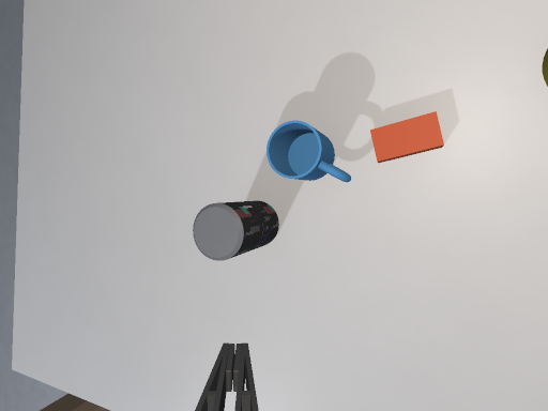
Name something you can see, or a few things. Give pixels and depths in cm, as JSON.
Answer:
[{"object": "can", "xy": [234, 228], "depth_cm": 38.3}, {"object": "block", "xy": [407, 137], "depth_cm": 40.7}, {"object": "mug", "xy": [302, 153], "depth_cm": 47.4}]

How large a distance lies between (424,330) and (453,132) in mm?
244

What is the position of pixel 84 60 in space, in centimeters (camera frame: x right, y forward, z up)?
(-33.7, 61.6, 25.8)

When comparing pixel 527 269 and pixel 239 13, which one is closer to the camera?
pixel 527 269

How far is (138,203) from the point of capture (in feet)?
1.916

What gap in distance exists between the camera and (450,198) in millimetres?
415

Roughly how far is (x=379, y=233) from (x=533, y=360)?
21.6 centimetres

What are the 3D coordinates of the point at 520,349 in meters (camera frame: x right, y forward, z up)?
(0.281, 0.395, -0.164)

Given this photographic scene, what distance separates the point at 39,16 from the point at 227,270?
59.9cm

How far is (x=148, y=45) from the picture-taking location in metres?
0.565

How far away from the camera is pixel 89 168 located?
621 mm

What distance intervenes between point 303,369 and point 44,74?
69.3cm

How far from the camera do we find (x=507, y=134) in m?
0.392

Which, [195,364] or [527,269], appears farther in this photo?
[195,364]

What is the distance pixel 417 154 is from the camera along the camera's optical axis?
1.397 feet

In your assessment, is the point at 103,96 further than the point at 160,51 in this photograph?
Yes

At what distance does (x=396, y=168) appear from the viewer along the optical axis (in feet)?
1.428

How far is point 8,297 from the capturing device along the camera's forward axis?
5.672ft
